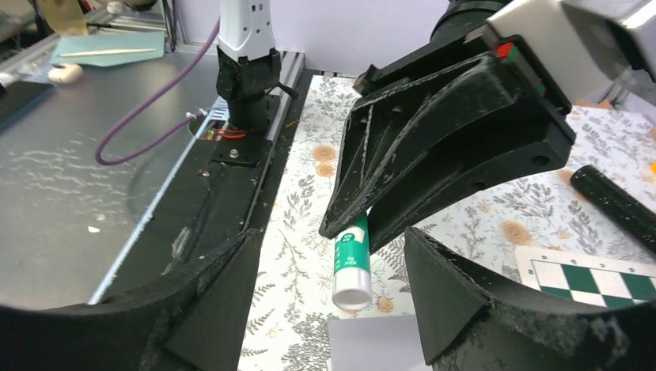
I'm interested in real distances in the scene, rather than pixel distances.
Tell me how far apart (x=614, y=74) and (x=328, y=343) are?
1.048 feet

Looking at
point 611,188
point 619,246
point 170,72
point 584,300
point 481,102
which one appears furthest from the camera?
point 170,72

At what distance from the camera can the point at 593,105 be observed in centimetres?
72.6

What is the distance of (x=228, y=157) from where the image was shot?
1.726ft

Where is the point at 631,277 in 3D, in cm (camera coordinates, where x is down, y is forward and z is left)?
(11.6, 42.2, -38.4)

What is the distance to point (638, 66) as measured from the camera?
115 millimetres

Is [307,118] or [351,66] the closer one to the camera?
[307,118]

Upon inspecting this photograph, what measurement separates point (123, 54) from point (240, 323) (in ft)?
2.709

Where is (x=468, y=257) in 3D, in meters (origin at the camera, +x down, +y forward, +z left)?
(0.092, 0.432, -0.179)

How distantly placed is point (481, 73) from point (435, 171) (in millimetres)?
65

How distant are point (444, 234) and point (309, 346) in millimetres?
228

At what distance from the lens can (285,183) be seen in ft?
1.668

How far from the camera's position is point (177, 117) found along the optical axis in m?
0.605

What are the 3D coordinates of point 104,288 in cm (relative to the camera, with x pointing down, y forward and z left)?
(11.3, 37.3, 24.6)

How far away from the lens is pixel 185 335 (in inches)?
2.96

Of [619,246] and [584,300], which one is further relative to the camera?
[619,246]

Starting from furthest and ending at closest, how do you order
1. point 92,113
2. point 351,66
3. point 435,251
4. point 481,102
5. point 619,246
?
point 351,66 → point 92,113 → point 619,246 → point 481,102 → point 435,251

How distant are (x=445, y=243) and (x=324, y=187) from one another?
0.186 meters

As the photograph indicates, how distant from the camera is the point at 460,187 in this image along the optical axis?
17.8 centimetres

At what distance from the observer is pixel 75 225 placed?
1.413ft

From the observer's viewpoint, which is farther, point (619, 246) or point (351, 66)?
point (351, 66)

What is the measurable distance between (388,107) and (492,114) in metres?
0.053

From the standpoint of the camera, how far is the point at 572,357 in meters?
0.048
